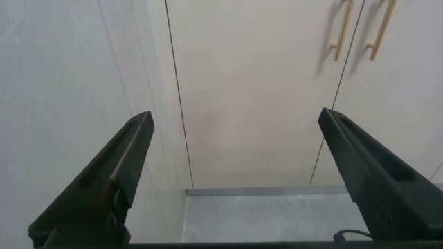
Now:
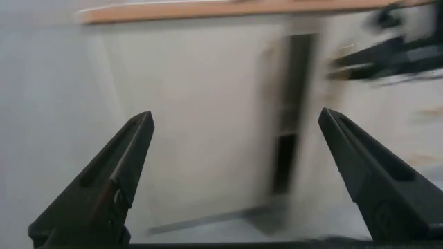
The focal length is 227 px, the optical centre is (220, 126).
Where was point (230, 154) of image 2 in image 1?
[277, 126]
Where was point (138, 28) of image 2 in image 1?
out of view
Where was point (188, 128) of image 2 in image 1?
[236, 90]
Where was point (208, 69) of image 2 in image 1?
[268, 20]
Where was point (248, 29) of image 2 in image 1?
out of view
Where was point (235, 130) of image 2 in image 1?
[288, 98]
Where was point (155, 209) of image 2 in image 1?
[192, 172]
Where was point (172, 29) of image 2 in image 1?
out of view
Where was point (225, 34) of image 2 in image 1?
out of view
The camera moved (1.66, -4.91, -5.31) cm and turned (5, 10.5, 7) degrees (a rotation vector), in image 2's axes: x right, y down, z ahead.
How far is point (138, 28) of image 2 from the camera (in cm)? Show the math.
Same point in image 1: out of view, so can't triangulate
Estimated depth ≈ 48.7 cm
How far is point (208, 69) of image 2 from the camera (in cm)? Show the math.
Same point in image 1: (268, 20)
Lens distortion: small
Corrected for the turn = (268, 20) rotated by (-5, -10.5, -7) degrees = (214, 42)
Parallax in y = 42 − 69 = -27 px
Pixels from centre = 42 − 126 = -84 px
Depth = (focal length × move down − pixels from centre × move ahead) ÷ parallax = (227 × (-4.91) − (-84) × (-5.31)) ÷ (-27) = (-1114.57 − 446.04) ÷ (-27) = -1560.61 ÷ (-27) = 57.8 cm
